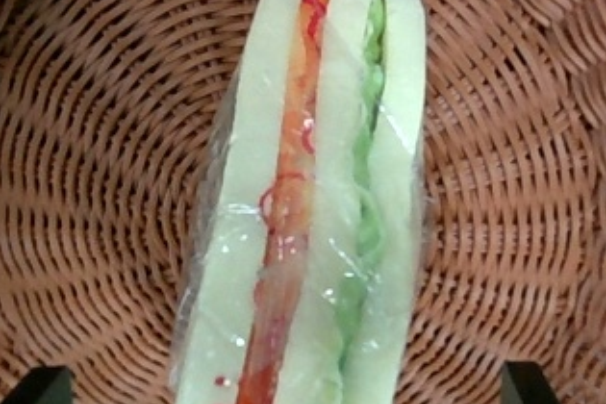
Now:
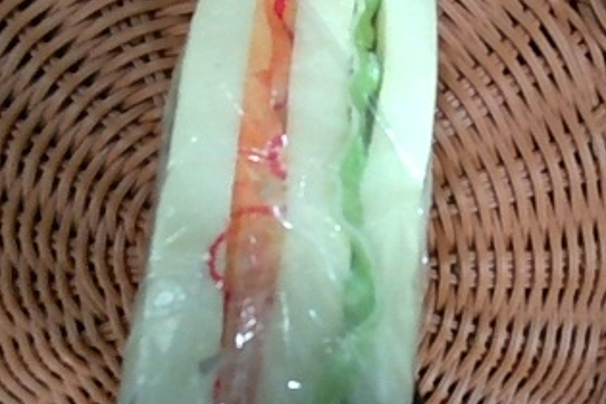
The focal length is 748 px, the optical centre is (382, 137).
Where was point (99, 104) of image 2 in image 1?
[170, 98]
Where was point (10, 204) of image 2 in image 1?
[99, 173]
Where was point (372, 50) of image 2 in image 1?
[378, 62]
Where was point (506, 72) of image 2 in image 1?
[486, 82]
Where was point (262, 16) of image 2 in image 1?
[299, 37]
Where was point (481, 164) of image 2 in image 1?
[464, 154]
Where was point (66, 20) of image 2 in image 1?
[148, 32]
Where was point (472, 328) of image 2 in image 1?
[454, 283]
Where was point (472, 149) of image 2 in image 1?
[457, 142]
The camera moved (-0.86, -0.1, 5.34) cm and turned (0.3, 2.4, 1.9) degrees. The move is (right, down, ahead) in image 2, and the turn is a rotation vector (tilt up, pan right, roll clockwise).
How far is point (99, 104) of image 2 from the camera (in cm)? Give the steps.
Match in image 1: (170, 98)
Lens distortion: small
With the camera's turn undone = (170, 98) rotated by (-0.3, -2.4, -1.9) degrees = (135, 109)
Parallax in x = 135 − 99 = 36 px
Pixels from centre = 135 − 382 = -247 px
Depth = (focal length × move right − pixels from centre × move ahead) ÷ parallax = (748 × (-0.86) − (-247) × 5.34) ÷ 36 = (-643.28 − (-1318.98)) ÷ 36 = 675.7 ÷ 36 = 18.8 cm
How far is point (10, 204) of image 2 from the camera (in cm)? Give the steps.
Match in image 1: (99, 173)
Lens distortion: small
With the camera's turn undone = (99, 173) rotated by (-0.3, -2.4, -1.9) degrees = (64, 188)
Parallax in x = 64 − 10 = 54 px
Pixels from centre = 64 − 382 = -318 px
Depth = (focal length × move right − pixels from centre × move ahead) ÷ parallax = (748 × (-0.86) − (-318) × 5.34) ÷ 54 = (-643.28 − (-1698.12)) ÷ 54 = 1054.84 ÷ 54 = 19.5 cm
